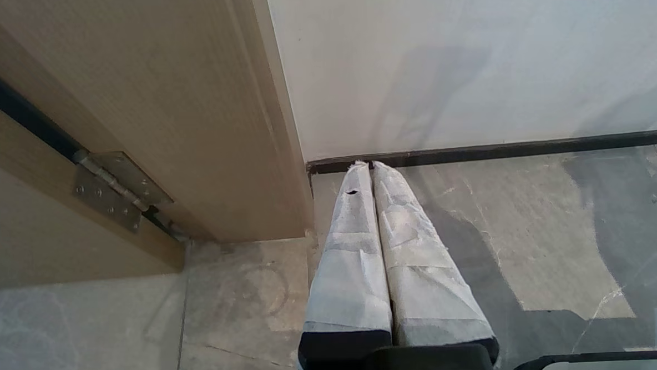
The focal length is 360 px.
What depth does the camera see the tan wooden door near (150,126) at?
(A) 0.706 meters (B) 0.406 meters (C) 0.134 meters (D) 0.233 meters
(B)

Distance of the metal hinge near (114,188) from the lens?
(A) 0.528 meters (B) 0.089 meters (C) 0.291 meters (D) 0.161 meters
(A)

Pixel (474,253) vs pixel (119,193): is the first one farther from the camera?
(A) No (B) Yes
(B)

